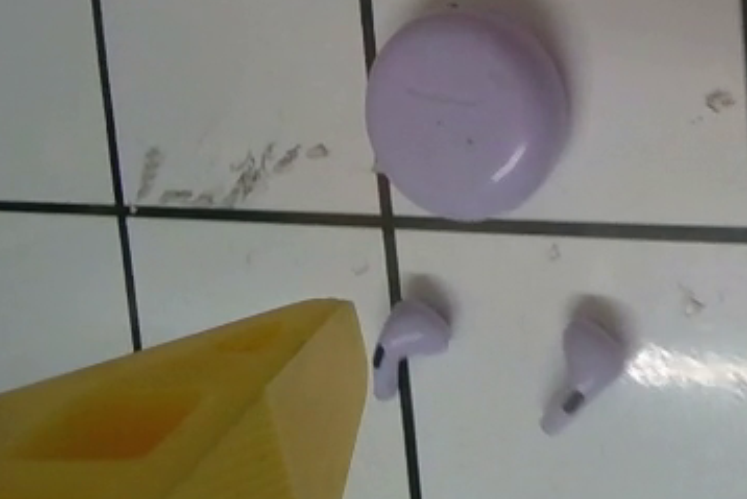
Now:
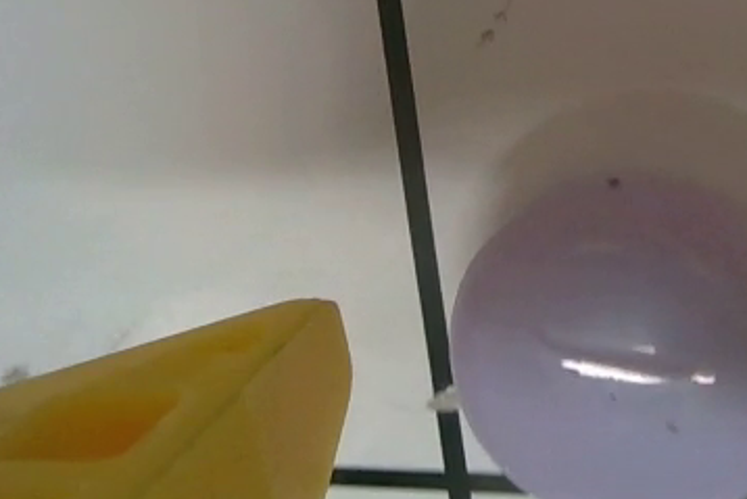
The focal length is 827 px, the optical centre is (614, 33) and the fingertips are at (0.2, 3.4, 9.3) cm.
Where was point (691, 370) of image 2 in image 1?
[482, 107]
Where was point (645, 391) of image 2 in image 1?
[457, 119]
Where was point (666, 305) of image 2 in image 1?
[471, 69]
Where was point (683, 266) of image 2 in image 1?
[480, 45]
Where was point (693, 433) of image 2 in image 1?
[481, 144]
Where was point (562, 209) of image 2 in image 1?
[432, 23]
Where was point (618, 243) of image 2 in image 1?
[448, 32]
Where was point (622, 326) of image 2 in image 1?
[449, 81]
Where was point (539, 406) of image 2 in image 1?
[405, 131]
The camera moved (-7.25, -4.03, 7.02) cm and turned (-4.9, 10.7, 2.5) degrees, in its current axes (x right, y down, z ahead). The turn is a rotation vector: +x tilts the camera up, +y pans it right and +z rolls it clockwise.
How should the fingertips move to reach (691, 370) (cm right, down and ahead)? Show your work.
Same point in image 1: (482, 107)
Lens distortion: small
With the camera's turn undone = (482, 107) rotated by (4.9, -10.7, -2.5) degrees = (320, 47)
Disparity in x = 320 − 691 = -371 px
Pixels from centre = 320 − 614 = -294 px
Depth = (focal length × move right − pixels from centre × move ahead) / disparity = (827 × (-7.25) − (-294) × 7.02) / (-371) = (-5995.75 − (-2063.88)) / (-371) = -3931.87 / (-371) = 10.6 cm
Right of the camera = (x − centre x) × depth / focal length = (691 − 614) × 10.6 / 827 = 1.0 cm
Down from the camera = (y − centre y) × depth / focal length = (370 − 33) × 10.6 / 827 = 4.3 cm
Offset = (right, down, depth) − fingertips = (1.0, 4.3, 10.6) − (0.2, 3.4, 9.3) = (0.8, 0.9, 1.3) cm
Would the fingertips close on that exact spot? maybe
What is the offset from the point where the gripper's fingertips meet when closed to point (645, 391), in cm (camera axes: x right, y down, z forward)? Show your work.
Same point in image 1: (457, 119)
Lens distortion: small
With the camera's turn undone = (457, 119) rotated by (4.9, -10.7, -2.5) degrees = (293, 61)
Disparity in x = 293 − 645 = -352 px
Pixels from centre = 293 − 614 = -321 px
Depth = (focal length × move right − pixels from centre × move ahead) / disparity = (827 × (-7.25) − (-321) × 7.02) / (-352) = (-5995.75 − (-2253.42)) / (-352) = -3742.33 / (-352) = 10.6 cm
Right of the camera = (x − centre x) × depth / focal length = (645 − 614) × 10.6 / 827 = 0.4 cm
Down from the camera = (y − centre y) × depth / focal length = (391 − 33) × 10.6 / 827 = 4.6 cm
Offset = (right, down, depth) − fingertips = (0.4, 4.6, 10.6) − (0.2, 3.4, 9.3) = (0.2, 1.2, 1.3) cm
Would the fingertips close on that exact spot? maybe
